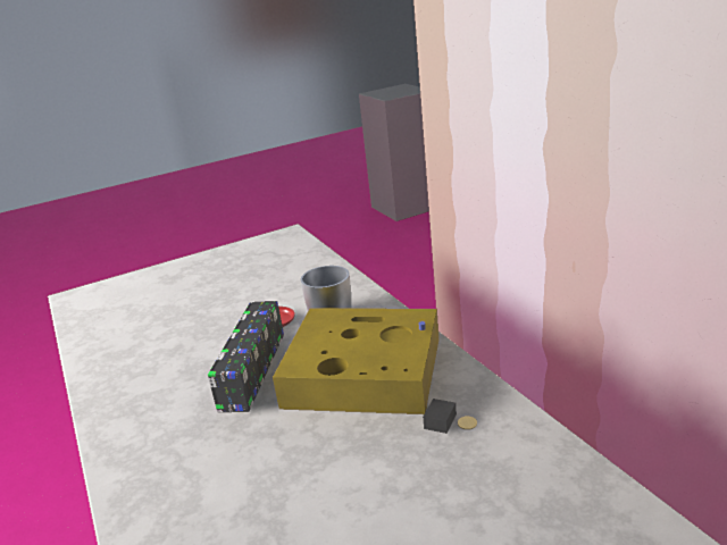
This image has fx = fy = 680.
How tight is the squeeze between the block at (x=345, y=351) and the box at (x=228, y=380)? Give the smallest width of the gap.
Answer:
0.04 m
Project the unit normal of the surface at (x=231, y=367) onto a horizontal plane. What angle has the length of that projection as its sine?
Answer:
0 deg
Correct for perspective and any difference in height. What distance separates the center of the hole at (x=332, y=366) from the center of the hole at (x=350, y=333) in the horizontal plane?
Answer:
0.08 m
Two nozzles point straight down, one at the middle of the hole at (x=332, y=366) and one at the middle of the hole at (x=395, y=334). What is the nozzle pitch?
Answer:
0.11 m
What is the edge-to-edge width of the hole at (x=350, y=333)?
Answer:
0.03 m
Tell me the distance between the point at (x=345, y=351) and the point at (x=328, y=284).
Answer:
0.24 m
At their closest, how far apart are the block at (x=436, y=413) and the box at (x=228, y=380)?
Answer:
0.25 m
